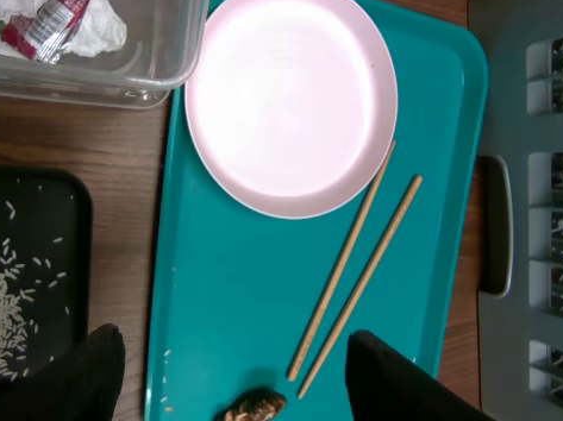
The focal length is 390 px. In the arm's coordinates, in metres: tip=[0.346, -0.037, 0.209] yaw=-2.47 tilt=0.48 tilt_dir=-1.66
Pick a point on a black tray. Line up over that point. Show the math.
Black tray: pixel (47, 194)
Spot straight below the gripper: (141, 219)
Error right in the image ≈ -0.065 m
Error up in the image ≈ 0.021 m
Image right, in the arm's axes = (cos(yaw), sin(yaw)) = (cos(-2.47), sin(-2.47)) = (-0.783, -0.622)
Image up, in the arm's axes = (-sin(yaw), cos(yaw)) = (0.622, -0.783)
Move = error right × image right + error up × image up = -0.065 × (-0.783, -0.622) + 0.021 × (0.622, -0.783) = (0.064, 0.024) m
Goal = tip + move = (0.346, -0.037) + (0.064, 0.024) = (0.410, -0.013) m
Distance to move = √(0.064² + 0.024²) = 0.068 m
Lined up before moving (within 0.02 m)? 0.068 ≥ 0.02, so no
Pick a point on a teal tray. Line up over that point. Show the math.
Teal tray: pixel (244, 262)
Spot straight below the gripper: (141, 219)
Error right in the image ≈ 0.085 m
Error up in the image ≈ -0.039 m
Image right, in the arm's axes = (cos(yaw), sin(yaw)) = (cos(-2.47), sin(-2.47)) = (-0.783, -0.622)
Image up, in the arm's axes = (-sin(yaw), cos(yaw)) = (0.622, -0.783)
Move = error right × image right + error up × image up = 0.085 × (-0.783, -0.622) + (-0.039) × (0.622, -0.783) = (-0.091, -0.022) m
Goal = tip + move = (0.346, -0.037) + (-0.091, -0.022) = (0.255, -0.059) m
Distance to move = √((-0.091)² + (-0.022)²) = 0.094 m
Lined up before moving (within 0.02 m)? 0.094 ≥ 0.02, so no
